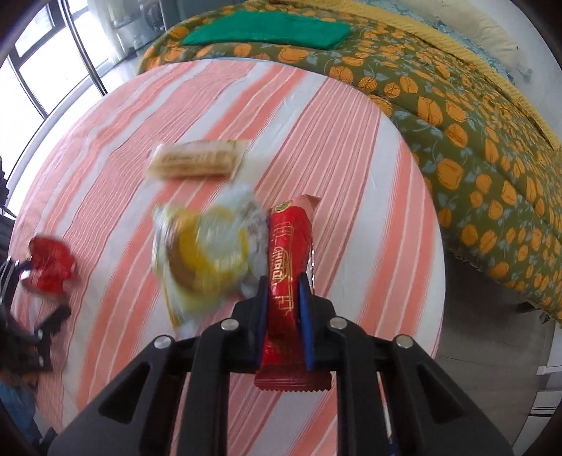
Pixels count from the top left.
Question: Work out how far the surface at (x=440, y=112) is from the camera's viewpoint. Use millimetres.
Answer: 229 mm

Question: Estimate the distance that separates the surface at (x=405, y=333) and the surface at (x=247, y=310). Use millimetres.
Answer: 123 mm

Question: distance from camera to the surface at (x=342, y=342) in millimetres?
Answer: 67 mm

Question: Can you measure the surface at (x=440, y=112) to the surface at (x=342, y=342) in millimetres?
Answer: 359 mm

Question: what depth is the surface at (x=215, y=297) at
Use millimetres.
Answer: 105 mm

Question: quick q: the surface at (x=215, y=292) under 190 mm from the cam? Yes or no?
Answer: yes

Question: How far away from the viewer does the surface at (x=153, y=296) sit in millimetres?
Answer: 138 mm

